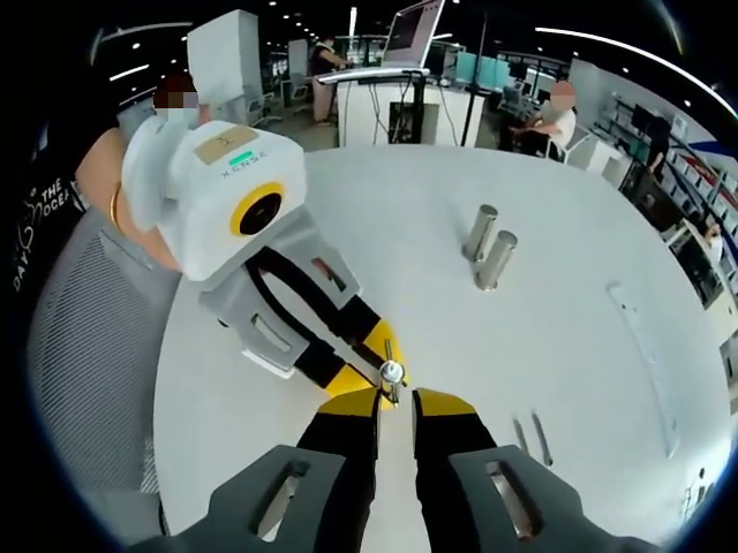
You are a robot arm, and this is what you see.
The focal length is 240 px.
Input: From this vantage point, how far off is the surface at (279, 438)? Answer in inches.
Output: 5.6
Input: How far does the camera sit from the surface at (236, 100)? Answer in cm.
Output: 231.5
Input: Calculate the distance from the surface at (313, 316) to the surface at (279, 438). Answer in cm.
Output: 11.1
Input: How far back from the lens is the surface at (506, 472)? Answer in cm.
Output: 4.2
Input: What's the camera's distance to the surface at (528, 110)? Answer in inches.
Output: 101.1
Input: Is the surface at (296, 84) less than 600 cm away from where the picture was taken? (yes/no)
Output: Yes
